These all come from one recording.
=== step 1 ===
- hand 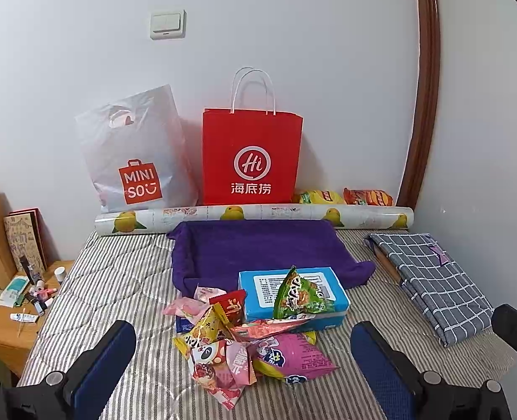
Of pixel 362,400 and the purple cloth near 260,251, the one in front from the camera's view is pixel 362,400.
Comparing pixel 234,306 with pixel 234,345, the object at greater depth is pixel 234,306.
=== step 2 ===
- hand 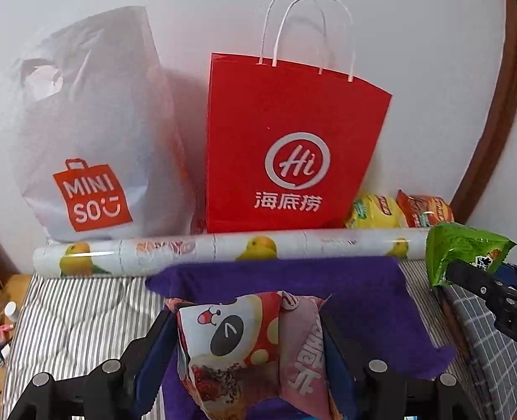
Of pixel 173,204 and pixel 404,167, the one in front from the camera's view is pixel 173,204.
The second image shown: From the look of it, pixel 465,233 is 15.8 centimeters from the camera.
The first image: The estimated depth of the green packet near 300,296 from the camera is 30.0 centimeters.
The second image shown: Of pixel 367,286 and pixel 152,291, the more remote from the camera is pixel 367,286.
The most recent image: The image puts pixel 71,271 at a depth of 27.5 centimeters.
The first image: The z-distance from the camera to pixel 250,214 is 59.2 centimeters.
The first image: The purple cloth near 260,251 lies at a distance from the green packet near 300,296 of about 24.4 centimeters.
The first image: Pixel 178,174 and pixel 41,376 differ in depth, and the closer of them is pixel 41,376.
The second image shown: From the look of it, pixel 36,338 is 21.2 centimeters from the camera.
